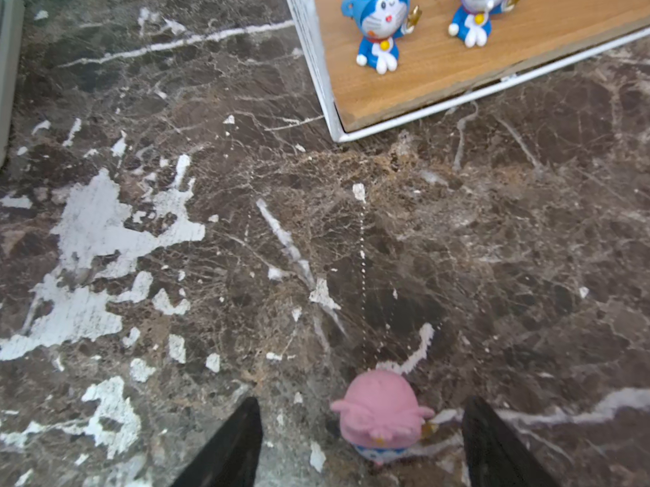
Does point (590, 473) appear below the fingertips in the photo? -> yes
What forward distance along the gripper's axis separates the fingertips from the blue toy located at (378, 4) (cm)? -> 11.5 centimeters
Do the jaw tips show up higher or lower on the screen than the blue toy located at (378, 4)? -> lower
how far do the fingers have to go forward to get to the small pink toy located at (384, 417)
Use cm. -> 0.8 centimeters
